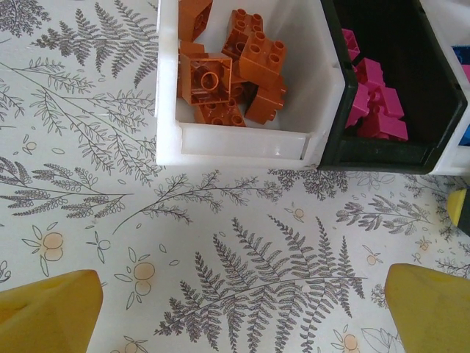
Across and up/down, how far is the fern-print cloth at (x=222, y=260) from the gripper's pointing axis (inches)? Aligning the claw with the fern-print cloth at (x=222, y=260) in the tool frame takes 0.5in to the left and 2.7in down.
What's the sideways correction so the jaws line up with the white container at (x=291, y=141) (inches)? 1.4in to the right to line up with the white container at (x=291, y=141).
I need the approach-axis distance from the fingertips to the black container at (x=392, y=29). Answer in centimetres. Close to 25.7cm.
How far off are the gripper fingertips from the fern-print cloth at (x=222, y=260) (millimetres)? It's 110mm.
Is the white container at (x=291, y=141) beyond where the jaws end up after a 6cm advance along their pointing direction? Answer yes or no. yes
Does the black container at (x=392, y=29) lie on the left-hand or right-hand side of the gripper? Easy: right.
